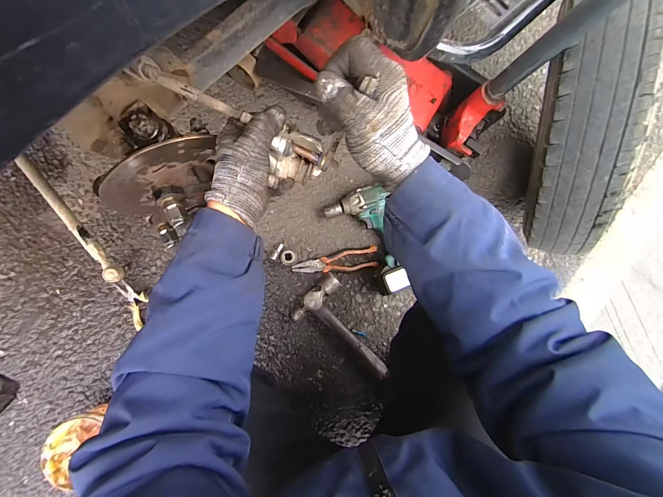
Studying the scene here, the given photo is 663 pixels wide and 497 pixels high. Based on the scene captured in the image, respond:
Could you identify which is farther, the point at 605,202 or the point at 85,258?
the point at 85,258

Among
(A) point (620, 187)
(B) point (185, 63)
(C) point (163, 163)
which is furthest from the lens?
(B) point (185, 63)

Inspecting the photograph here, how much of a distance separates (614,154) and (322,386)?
65.2 centimetres

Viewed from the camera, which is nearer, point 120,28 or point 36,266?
point 120,28

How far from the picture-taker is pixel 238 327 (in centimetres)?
28.4

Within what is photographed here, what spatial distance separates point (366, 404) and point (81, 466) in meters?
0.583

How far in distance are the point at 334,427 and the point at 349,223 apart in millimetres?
467

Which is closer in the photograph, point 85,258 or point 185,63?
point 185,63

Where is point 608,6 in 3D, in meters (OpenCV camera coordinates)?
(0.302, -0.263, 0.334)

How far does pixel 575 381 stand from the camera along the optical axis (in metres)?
0.216

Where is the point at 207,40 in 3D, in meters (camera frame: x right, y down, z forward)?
(-0.188, -0.317, 0.468)

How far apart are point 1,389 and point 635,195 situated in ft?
4.323

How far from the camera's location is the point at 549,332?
253mm

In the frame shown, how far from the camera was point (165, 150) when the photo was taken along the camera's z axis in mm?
324

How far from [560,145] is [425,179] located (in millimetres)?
288

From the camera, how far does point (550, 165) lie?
433 millimetres

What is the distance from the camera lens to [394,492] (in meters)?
0.188

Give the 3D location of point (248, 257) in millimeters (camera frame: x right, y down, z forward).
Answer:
(-84, 9, 310)

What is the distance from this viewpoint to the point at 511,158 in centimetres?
81.1

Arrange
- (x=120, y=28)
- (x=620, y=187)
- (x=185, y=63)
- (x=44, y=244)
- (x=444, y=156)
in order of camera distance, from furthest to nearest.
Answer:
(x=44, y=244) → (x=444, y=156) → (x=185, y=63) → (x=620, y=187) → (x=120, y=28)

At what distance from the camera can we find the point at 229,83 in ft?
2.389

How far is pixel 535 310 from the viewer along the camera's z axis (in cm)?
26.5

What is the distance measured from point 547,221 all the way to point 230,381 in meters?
0.514
